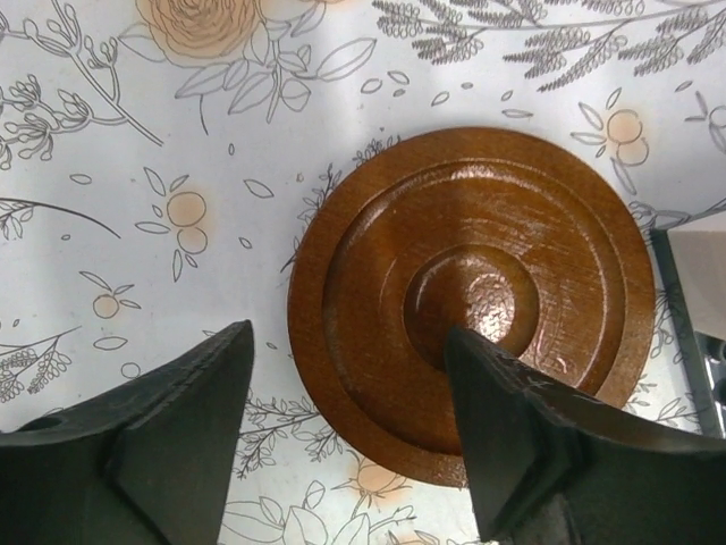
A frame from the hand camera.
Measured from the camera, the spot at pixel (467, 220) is 0.146 meters away.
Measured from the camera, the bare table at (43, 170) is 0.154 meters away.
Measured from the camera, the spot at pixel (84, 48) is 0.150 meters away.
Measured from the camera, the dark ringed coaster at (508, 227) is 0.146 meters away.
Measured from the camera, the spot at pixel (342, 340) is 0.149 meters away.
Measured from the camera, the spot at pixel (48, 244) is 0.156 meters away.
